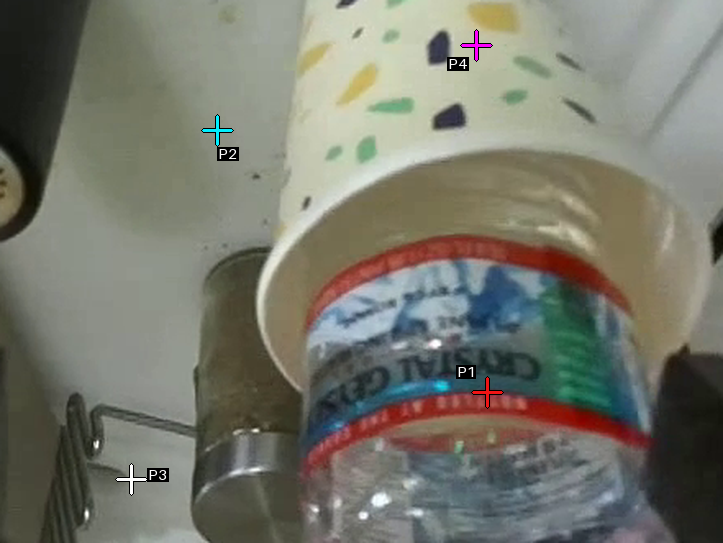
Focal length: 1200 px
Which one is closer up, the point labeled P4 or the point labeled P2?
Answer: The point labeled P4
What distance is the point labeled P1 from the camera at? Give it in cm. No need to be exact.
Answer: 21 cm
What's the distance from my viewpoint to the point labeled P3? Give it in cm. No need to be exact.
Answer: 47 cm
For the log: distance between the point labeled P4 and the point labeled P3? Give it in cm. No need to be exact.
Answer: 27 cm
